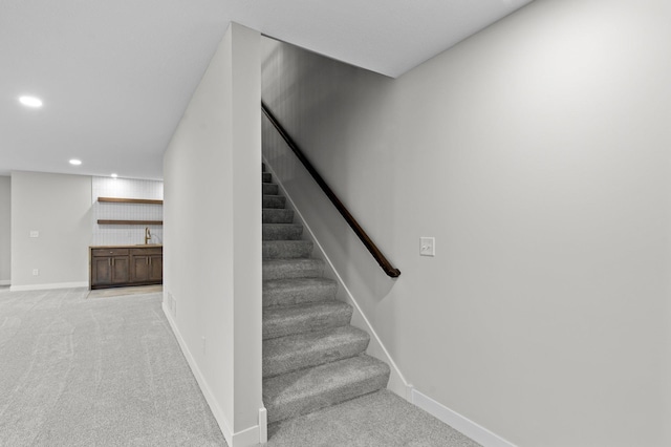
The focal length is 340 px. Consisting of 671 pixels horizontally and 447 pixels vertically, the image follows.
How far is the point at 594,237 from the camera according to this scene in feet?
4.54

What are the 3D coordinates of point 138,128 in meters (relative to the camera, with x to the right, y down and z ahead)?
(-2.06, -0.99, 3.56)

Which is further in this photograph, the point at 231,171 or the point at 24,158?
the point at 24,158

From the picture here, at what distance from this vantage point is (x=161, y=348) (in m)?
3.18

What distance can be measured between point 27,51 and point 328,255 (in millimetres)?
2474

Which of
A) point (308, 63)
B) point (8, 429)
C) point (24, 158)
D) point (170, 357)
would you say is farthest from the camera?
point (24, 158)

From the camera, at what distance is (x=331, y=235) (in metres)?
3.09

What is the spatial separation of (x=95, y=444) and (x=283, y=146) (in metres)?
3.25

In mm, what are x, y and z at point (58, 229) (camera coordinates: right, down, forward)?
(-5408, 112, 6633)

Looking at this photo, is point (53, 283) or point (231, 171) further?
point (53, 283)

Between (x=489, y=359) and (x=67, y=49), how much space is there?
2974mm

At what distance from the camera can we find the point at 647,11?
4.10ft

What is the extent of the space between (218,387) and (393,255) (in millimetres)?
1375

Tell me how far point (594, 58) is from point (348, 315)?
2189 mm

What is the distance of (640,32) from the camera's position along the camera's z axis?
49.9 inches

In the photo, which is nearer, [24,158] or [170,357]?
[170,357]

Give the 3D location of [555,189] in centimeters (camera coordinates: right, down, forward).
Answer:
(98, -15, 151)

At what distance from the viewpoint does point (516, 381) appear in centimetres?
165

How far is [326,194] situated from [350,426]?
1.72 meters

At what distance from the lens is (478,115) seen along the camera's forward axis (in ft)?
5.97

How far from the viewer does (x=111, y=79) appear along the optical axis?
2434 mm

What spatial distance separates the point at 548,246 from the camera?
5.03ft

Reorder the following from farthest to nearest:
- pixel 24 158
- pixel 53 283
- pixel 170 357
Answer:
1. pixel 53 283
2. pixel 24 158
3. pixel 170 357
